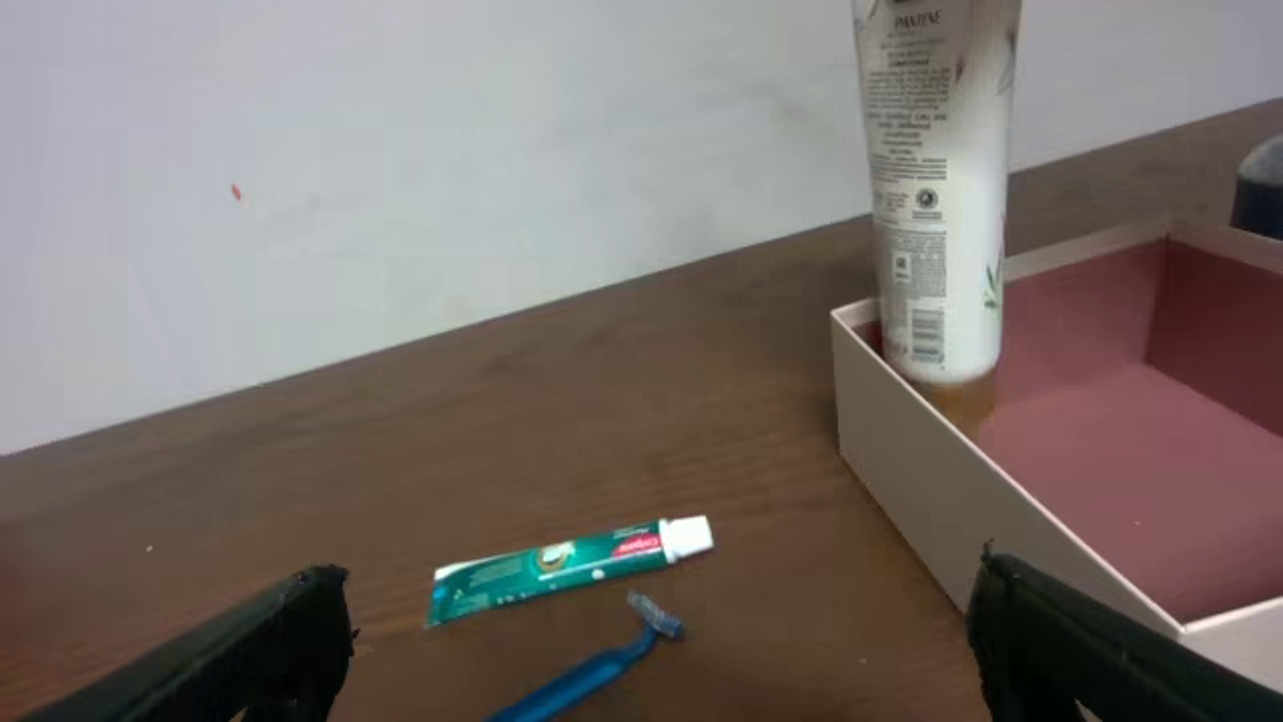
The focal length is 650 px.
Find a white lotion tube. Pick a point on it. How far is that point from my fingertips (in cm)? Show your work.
Where the fingertips would meet: pixel (640, 592), depth ≈ 9.5 cm
White lotion tube: pixel (937, 181), depth ≈ 23.2 cm
Forward = object depth − fingertip depth = 23.2 − 9.5 = 13.7 cm
Right of the fingertips ≈ 10.5 cm
Down from the fingertips ≈ -9.8 cm
Distance = √(forward² + right² + down²) = √(13.7² + 10.5² + (-9.8)²) = 19.8 cm
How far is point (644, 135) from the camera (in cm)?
56.3
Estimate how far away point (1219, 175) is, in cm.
55.9
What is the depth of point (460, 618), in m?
0.319
